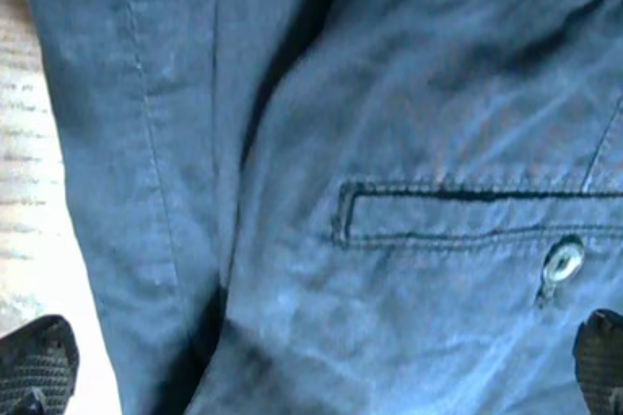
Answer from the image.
How far left or right should I steer the arm to line up with the denim? Give it in inches. Digits only. Use signs: + is right.
Answer: 1.0
How much reach is still needed along the approach axis to get level with the denim? Give it in inches. Digits only.
Answer: 2.9
My hand camera: how far up or down to the denim from my aim? Give it in inches. Digits only. Count down as positive.
Answer: -1.1
